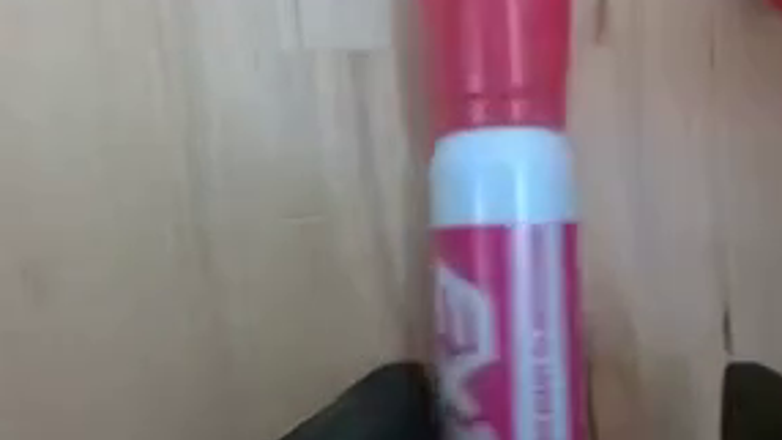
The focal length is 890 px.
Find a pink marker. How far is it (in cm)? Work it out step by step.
Pixel: (507, 345)
Edges: (432, 308), (579, 303)
Apparent size = √((579 − 432)² + (308 − 303)²) = 147 px
Real size ≈ 1.4 cm
Distance = focal length × real size ÷ apparent size = 890 × 1.4 ÷ 147 = 8.5 cm
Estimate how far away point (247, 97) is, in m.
0.088
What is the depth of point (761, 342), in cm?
10.2
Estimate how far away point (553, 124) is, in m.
0.086
